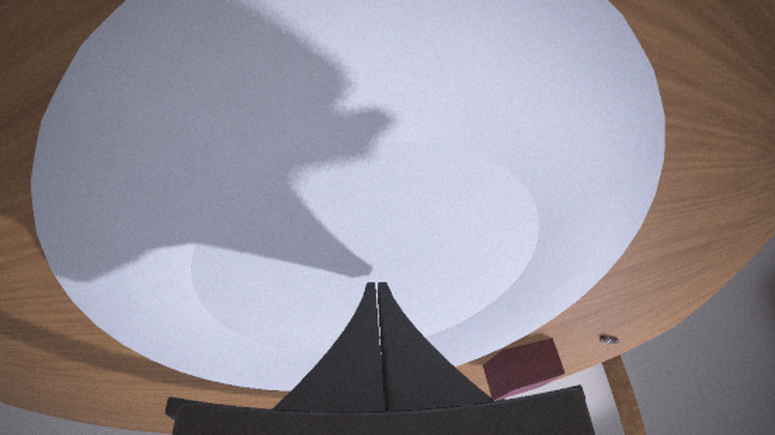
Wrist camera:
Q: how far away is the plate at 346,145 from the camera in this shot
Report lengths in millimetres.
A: Somewhere near 76 mm.
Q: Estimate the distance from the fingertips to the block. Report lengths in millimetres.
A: About 206 mm.
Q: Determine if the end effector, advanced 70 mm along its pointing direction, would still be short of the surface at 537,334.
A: no
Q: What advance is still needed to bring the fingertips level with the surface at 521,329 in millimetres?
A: 16 mm ahead.
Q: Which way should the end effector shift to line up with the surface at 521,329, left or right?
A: Going by the photo, right.
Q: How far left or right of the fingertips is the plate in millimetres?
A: 11 mm left to line up with the plate.
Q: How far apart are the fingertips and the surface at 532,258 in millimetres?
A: Looks like 72 mm.
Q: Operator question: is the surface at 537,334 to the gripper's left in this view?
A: no
